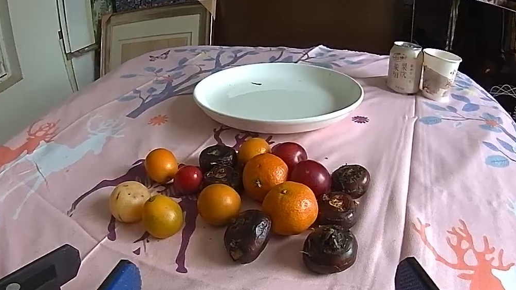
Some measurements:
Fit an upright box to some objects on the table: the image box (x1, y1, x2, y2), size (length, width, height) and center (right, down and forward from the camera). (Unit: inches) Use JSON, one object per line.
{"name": "dark brown water chestnut", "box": [302, 226, 358, 274], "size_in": [1.6, 1.1, 1.0], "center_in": [2.2, 3.1, 8.8]}
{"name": "dark brown water chestnut", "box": [224, 209, 272, 264], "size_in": [1.4, 1.4, 1.0], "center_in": [-0.4, 2.9, 9.4]}

